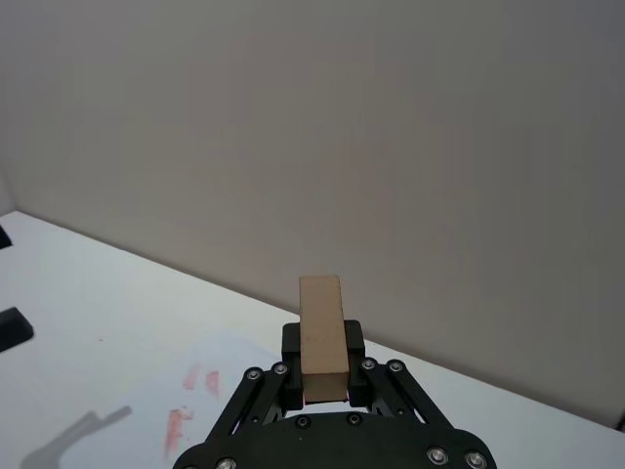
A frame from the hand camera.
**Please identify which of the stamp seen at 321,333 and the spot at pixel 544,285 is nearest the camera.**
the stamp seen at 321,333

**Say how far the stamp seen at 321,333 is from the spot at pixel 20,222. Spell it out.**
seventy-two centimetres

**How much farther from the camera is the spot at pixel 20,222 than the spot at pixel 406,290? Spell it out.**
twenty-nine centimetres

**how far away is the spot at pixel 293,230 from the camera in this shot
Spell it out.**
forty-one centimetres

**Distance of the spot at pixel 578,355 relative to the spot at pixel 544,285? Spell it out.**
seven centimetres

**Tell me the distance from the camera to the spot at pixel 578,355. Spell it out.**
thirty-one centimetres

